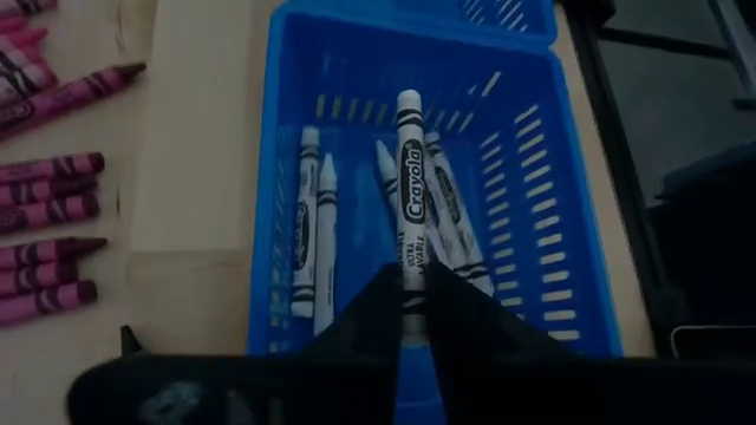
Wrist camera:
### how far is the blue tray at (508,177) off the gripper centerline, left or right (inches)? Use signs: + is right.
+2

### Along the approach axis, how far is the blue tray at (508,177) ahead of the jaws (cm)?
7

